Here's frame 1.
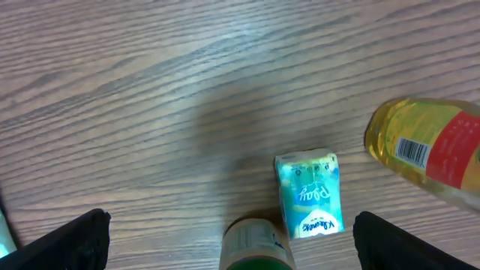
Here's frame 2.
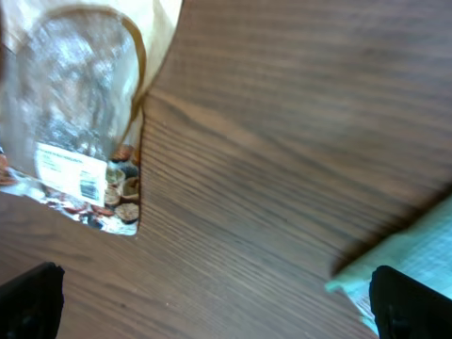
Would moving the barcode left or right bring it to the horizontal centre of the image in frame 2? right
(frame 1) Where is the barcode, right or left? right
